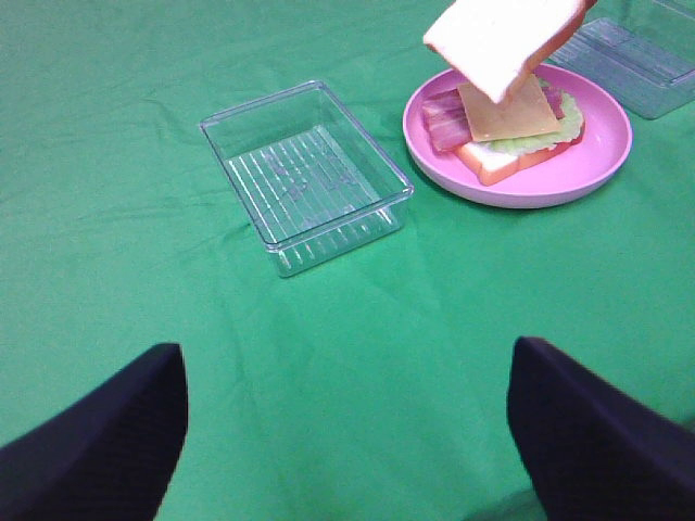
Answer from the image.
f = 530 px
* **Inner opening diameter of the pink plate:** 8 in
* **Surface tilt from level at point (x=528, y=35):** 45°
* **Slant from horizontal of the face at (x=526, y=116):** 6°
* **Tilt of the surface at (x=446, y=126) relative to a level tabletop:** 15°
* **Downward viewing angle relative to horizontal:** 52°
